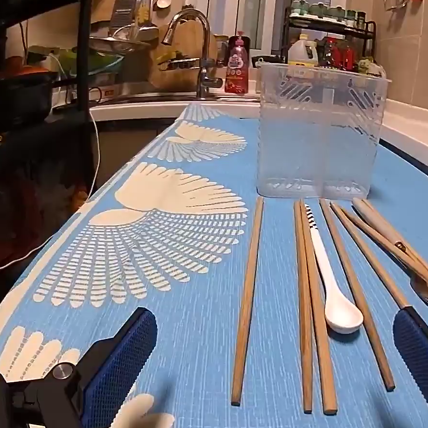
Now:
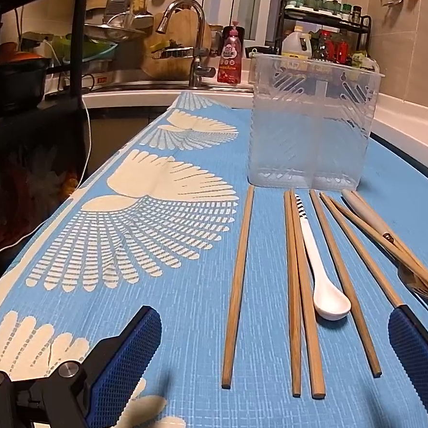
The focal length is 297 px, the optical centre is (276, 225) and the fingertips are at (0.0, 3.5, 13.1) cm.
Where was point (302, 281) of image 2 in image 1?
[313, 293]
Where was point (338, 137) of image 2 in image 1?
[346, 144]
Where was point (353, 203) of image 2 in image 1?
[363, 211]
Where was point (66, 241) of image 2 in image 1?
[74, 256]
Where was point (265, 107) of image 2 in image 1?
[272, 116]
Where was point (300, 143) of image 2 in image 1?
[308, 152]
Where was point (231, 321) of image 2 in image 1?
[241, 336]
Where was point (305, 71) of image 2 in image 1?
[312, 78]
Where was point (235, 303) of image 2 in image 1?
[245, 317]
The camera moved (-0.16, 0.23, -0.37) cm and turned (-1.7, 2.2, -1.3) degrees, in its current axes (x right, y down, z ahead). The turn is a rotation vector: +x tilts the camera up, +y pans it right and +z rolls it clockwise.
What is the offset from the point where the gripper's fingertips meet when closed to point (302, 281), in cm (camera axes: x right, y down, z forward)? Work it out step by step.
In image 1: (313, 293)
Lens distortion: small
With the camera's turn undone = (313, 293) rotated by (1.7, -2.2, 1.3) degrees = (300, 284)
Shift in y = 284 - 281 = 3 px, too small to triangulate
Depth by eye ≈ 20.0 cm
Right of the camera = (x - centre x) * depth / focal length = (302 - 276) * 20.0 / 297 = 1.8 cm
Down from the camera = (y - centre y) * depth / focal length = (281 - 225) * 20.0 / 297 = 3.8 cm
From the fingertips = (right, down, depth) - fingertips = (1.8, 3.8, 20.0) - (0.0, 3.5, 13.1) = (1.8, 0.3, 6.9) cm
Between the fingers? no
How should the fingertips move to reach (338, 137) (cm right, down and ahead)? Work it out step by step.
In image 1: (346, 144)
Lens distortion: small
With the camera's turn undone = (346, 144) rotated by (1.7, -2.2, 1.3) degrees = (337, 137)
Shift in x = 337 - 338 = -1 px, too small to triangulate
Depth by eye ≈ 33.7 cm
Right of the camera ≈ 7.4 cm
Down from the camera ≈ -10.5 cm
From the fingertips = (right, down, depth) - fingertips = (7.4, -10.5, 33.7) - (0.0, 3.5, 13.1) = (7.4, -14.0, 20.6) cm
Between the fingers? no
